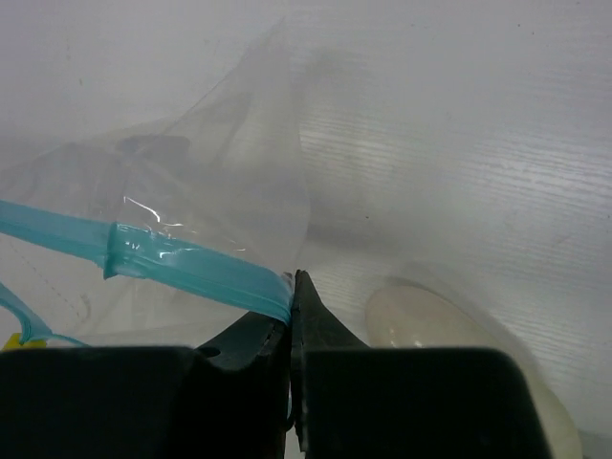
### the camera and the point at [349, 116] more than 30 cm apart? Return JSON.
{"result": false}

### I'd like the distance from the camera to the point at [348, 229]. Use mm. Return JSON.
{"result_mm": 242}

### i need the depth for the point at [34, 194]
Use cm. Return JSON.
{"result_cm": 32.5}

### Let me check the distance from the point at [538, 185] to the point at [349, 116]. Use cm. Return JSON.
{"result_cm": 11.5}

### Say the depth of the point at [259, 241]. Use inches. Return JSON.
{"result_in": 10.3}

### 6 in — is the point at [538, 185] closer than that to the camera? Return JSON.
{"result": false}

